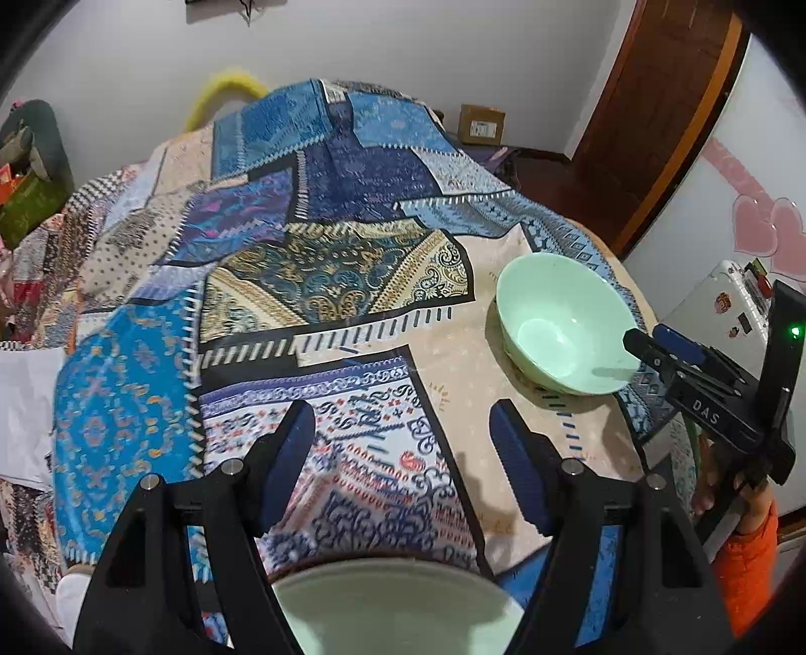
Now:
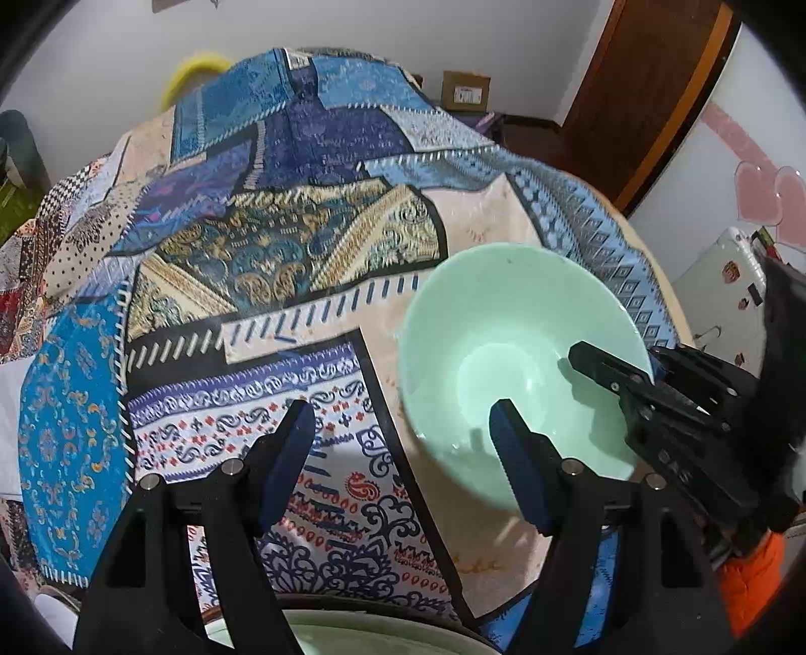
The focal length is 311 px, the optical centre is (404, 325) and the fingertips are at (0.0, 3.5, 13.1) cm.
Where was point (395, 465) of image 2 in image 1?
[438, 444]
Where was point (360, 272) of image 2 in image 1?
[408, 302]
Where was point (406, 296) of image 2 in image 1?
[443, 322]
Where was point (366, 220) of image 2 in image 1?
[413, 260]
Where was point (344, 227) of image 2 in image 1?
[396, 264]
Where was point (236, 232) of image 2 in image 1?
[300, 258]
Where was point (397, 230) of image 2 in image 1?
[436, 270]
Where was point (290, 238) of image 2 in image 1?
[351, 269]
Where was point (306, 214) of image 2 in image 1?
[364, 250]
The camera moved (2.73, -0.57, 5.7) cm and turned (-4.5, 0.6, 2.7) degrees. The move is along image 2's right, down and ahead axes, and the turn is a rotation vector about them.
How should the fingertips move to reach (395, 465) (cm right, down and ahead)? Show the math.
In image 1: (438, 444)
Lens distortion: small
With the camera's turn undone = (438, 444) rotated by (4.5, -0.6, -2.7) degrees = (439, 415)
Parallax in y = 415 − 465 = -50 px
Pixels from centre = 415 − 325 = 90 px
Depth = (focal length × move down − pixels from centre × move ahead) ÷ parallax = (311 × (-0.57) − 90 × 5.7) ÷ (-50) = (-177.27 − 513) ÷ (-50) = -690.27 ÷ (-50) = 13.8 cm
Right of the camera ≈ -0.4 cm
Down from the camera ≈ 6.7 cm
Offset = (right, down, depth) − fingertips = (-0.4, 6.7, 13.8) − (0.0, 3.5, 13.1) = (-0.4, 3.2, 0.7) cm
Between the fingers? no
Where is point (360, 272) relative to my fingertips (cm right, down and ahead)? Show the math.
In image 1: (408, 302)
Lens distortion: small
With the camera's turn undone = (408, 302) rotated by (4.5, -0.6, -2.7) degrees = (403, 277)
Parallax in x = 403 − 360 = 43 px
Pixels from centre = 403 − 404 = -1 px
Depth = (focal length × move right − pixels from centre × move ahead) ÷ parallax = (311 × 2.73 − (-1) × 5.7) ÷ 43 = (849.03 − (-5.7)) ÷ 43 = 854.73 ÷ 43 = 19.9 cm
Right of the camera = (x − centre x) × depth ÷ focal length = (360 − 404) × 19.9 ÷ 311 = -2.8 cm
Down from the camera = (y − centre y) × depth ÷ focal length = (272 − 325) × 19.9 ÷ 311 = -3.4 cm
Offset = (right, down, depth) − fingertips = (-2.8, -3.4, 19.9) − (0.0, 3.5, 13.1) = (-2.8, -6.9, 6.8) cm
Between the fingers? no
